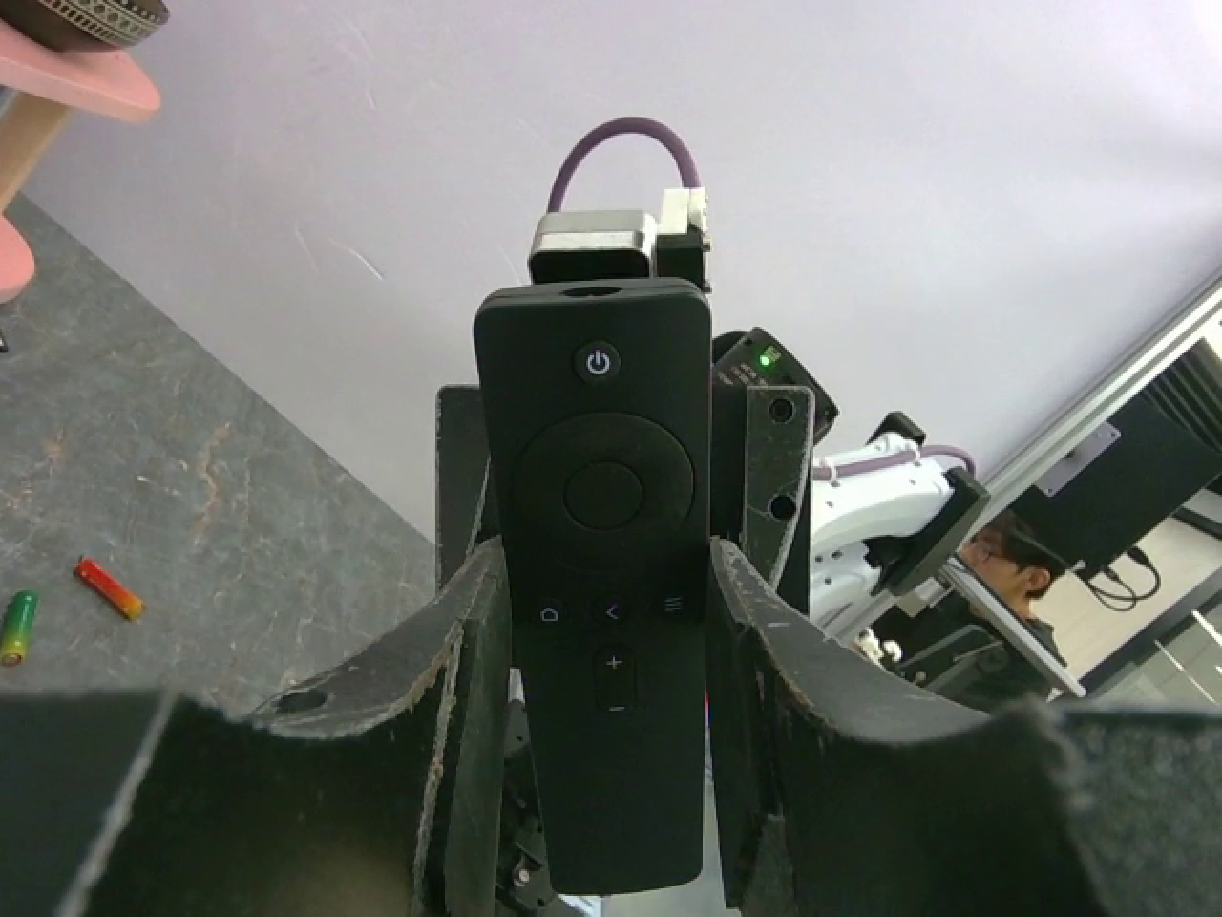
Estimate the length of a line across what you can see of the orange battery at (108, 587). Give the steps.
Real size ≈ 4.6 cm
Endpoints: (78, 562), (141, 614)
Apparent size = sqrt((141 - 78)^2 + (614 - 562)^2) = 82 px
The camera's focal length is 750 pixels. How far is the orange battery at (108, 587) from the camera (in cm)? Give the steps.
Depth = focal length * real size / apparent size = 750 * 4.6 / 82 = 42.1 cm
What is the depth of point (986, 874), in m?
0.043
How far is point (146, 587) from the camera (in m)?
0.461
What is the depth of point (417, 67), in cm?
71.6
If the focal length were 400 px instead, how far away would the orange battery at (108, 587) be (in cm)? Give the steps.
Depth = focal length * real size / apparent size = 400 * 4.6 / 82 = 22.4 cm
